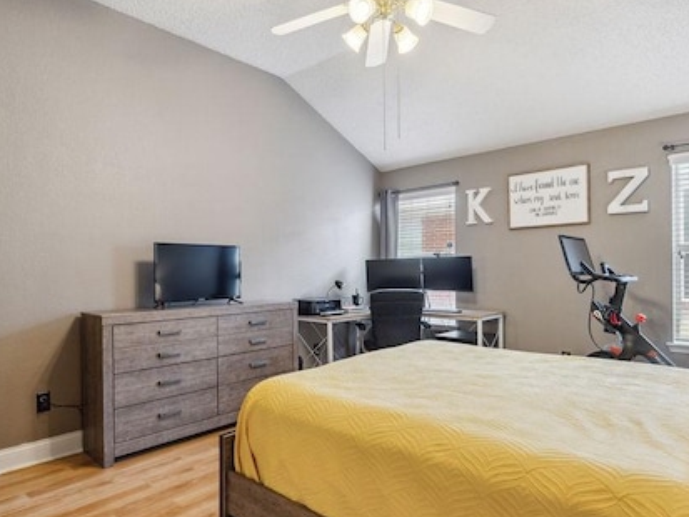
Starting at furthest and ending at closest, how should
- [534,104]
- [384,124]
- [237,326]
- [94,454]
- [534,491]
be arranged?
[384,124] → [534,104] → [237,326] → [94,454] → [534,491]

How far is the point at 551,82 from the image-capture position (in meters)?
3.69

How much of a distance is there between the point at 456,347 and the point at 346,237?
255cm

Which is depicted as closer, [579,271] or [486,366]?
[486,366]

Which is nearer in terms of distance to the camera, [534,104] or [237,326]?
[237,326]

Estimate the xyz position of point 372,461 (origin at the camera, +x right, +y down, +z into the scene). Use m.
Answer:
(0.08, 0.60, 1.36)

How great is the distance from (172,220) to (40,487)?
1.86m

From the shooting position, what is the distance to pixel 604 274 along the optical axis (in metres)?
3.44

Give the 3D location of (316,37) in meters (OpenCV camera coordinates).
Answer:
(-0.22, -1.69, 3.65)

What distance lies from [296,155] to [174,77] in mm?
1300

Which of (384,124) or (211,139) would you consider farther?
(384,124)

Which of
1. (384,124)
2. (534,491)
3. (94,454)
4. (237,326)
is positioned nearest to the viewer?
(534,491)

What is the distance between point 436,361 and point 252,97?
287 centimetres

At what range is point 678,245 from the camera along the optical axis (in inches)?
145

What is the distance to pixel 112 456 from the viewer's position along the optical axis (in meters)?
2.68

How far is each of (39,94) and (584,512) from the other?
3387 millimetres

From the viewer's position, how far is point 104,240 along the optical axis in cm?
311

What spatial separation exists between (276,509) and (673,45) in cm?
365

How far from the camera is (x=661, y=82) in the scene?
3.43m

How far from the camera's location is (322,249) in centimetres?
472

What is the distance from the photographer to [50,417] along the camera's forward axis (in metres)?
2.81

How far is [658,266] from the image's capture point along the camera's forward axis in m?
3.70

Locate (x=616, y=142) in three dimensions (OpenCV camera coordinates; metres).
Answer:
(2.26, -0.96, 3.93)
